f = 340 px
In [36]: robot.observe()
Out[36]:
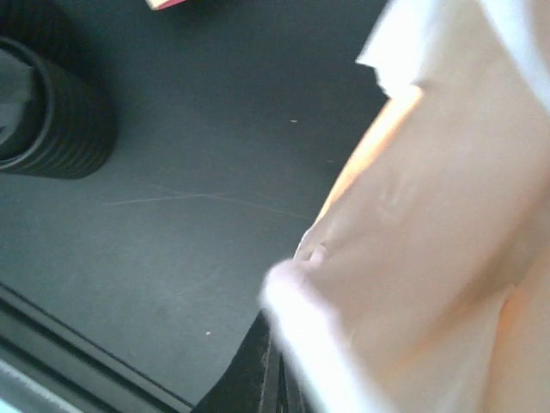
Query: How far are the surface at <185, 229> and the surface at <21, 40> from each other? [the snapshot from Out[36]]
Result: 19.6 centimetres.
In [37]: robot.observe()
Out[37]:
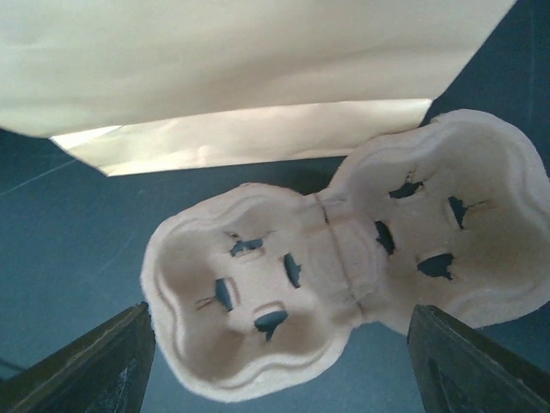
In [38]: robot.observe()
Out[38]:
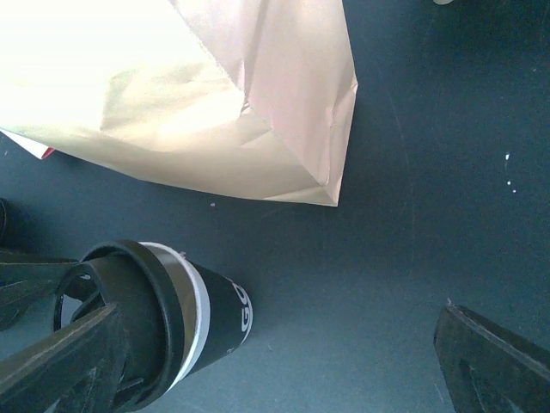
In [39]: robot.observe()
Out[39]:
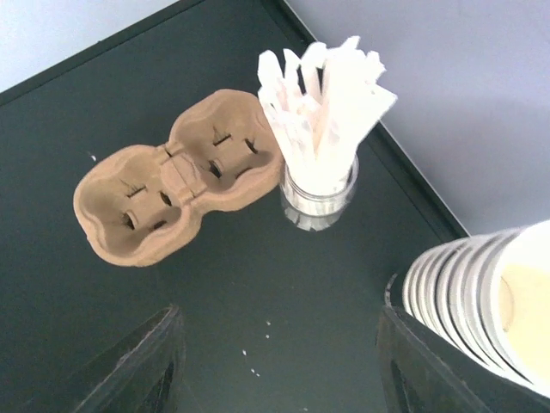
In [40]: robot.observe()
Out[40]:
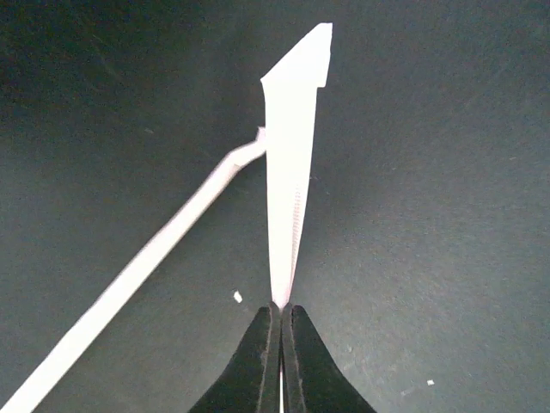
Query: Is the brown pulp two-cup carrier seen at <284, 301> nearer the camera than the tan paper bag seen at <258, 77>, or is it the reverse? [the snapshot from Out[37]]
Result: The tan paper bag.
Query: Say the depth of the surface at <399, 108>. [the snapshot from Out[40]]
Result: 12.9 centimetres.
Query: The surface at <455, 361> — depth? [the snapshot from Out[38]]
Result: 8.4 centimetres.
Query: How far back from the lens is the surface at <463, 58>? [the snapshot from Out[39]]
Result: 30.1 centimetres.
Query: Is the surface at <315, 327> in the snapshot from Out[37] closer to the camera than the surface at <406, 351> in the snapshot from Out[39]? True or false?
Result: False.
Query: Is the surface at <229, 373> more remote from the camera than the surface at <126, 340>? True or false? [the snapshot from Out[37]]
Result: True.
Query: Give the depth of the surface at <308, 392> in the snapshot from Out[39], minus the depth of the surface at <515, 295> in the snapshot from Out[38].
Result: 13.4 centimetres.
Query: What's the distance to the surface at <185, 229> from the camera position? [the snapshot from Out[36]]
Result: 30.2 centimetres.
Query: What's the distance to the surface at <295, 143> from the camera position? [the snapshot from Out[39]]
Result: 22.1 centimetres.
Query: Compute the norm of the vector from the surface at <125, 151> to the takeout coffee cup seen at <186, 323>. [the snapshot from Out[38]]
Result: 9.0 centimetres.
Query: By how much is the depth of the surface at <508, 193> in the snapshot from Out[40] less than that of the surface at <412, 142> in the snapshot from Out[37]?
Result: 4.5 centimetres.
